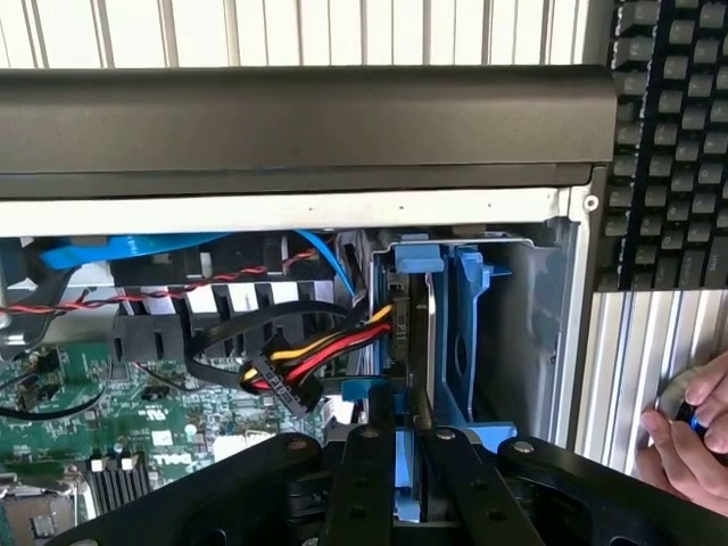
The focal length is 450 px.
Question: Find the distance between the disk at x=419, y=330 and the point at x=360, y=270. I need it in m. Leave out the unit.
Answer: 0.059

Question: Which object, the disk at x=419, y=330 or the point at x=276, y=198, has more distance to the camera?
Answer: disk at x=419, y=330

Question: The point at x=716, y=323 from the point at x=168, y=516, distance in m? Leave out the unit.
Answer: 0.423

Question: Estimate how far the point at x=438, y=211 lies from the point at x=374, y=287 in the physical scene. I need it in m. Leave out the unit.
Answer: 0.040

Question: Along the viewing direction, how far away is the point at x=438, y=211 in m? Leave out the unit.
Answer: 0.142

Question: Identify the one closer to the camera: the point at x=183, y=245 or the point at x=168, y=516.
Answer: point at x=168, y=516

